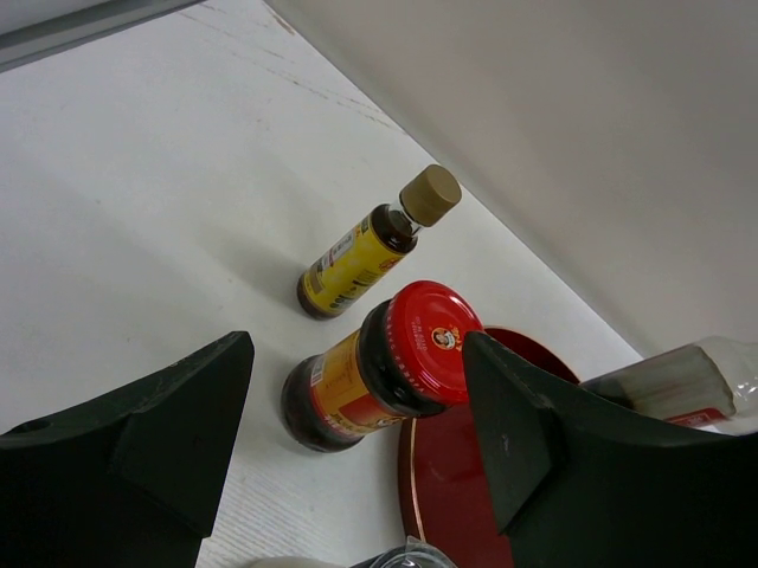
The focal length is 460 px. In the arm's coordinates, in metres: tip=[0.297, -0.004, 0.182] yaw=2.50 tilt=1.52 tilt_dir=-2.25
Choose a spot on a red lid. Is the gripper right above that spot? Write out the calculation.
Red lid: pixel (434, 341)
Spot straight below the gripper: (185, 461)
Offset right in the image ≈ 0.068 m
Offset up in the image ≈ 0.039 m
Image right, in the arm's axes = (cos(yaw), sin(yaw)) = (cos(2.50), sin(2.50)) = (-0.801, 0.598)
Image up, in the arm's axes = (-sin(yaw), cos(yaw)) = (-0.598, -0.801)
Move = offset right × image right + offset up × image up = 0.068 × (-0.801, 0.598) + 0.039 × (-0.598, -0.801) = (-0.078, 0.009) m
Target = tip + move = (0.297, -0.004) + (-0.078, 0.009) = (0.219, 0.005) m
Distance to move = √((-0.078)² + 0.009²) = 0.079 m
Lined up (within 0.02 m)? 0.079 ≥ 0.02, so no
